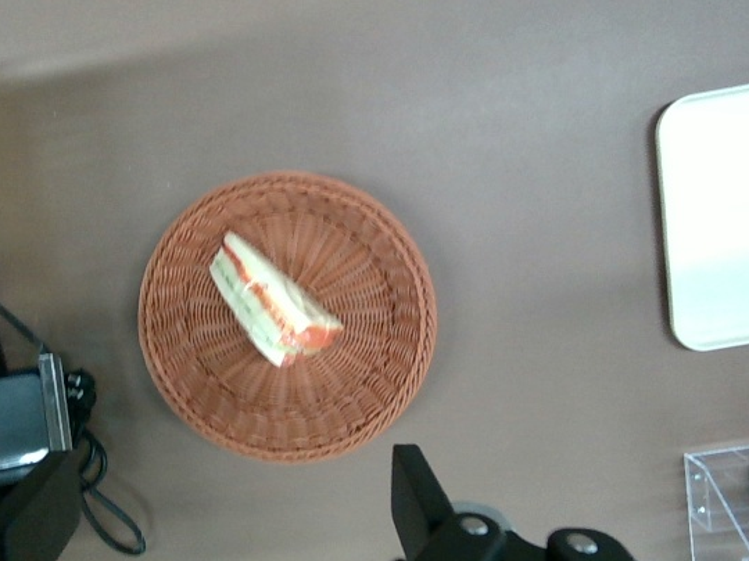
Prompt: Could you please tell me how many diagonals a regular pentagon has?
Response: A regular pentagon has five diagonals.

Prompt: Measure the straight-line distance from the basket at x=189, y=374 to the sandwich at x=272, y=302. Use inches.
Response: Roughly 6.1 in

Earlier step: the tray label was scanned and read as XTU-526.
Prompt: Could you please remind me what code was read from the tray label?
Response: XTU-526

Prompt: how wide would u say the basket at x=189, y=374 is
Use inches.
Response: Roughly 11.5 in

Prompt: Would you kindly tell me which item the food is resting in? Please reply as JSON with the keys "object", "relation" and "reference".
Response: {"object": "sandwich", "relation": "in", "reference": "round woven basket"}

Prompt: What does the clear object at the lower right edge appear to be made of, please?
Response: Clear plastic or acrylic

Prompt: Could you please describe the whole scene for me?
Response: A round woven basket holding a wedge-shaped sandwich sits on a plain grey surface. A white, rounded-corner object is partly visible at the right, with a clear plastic item below it. Black mechanical parts show along the bottom edge, and a dark device with a black cable is at the left.

Prompt: Which one is farther, camera-wise: the basket at x=189, y=374 or the sandwich at x=272, y=302?
Response: The basket

